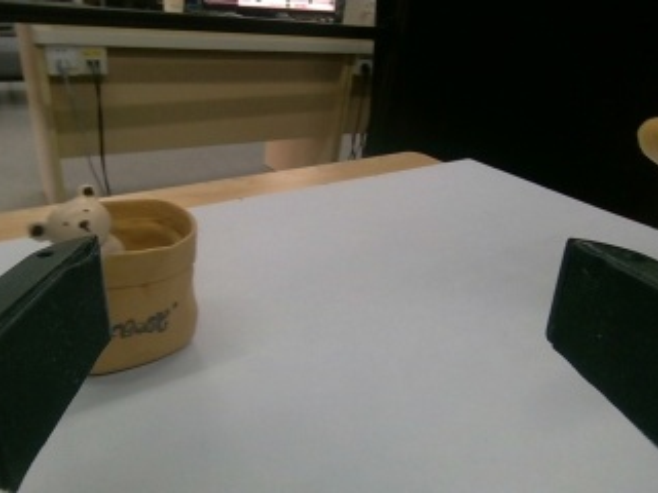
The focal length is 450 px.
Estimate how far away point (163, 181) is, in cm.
220.1
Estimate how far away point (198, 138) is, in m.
1.733
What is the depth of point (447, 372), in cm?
28.0
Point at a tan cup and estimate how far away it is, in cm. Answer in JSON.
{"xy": [149, 272], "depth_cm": 22.9}
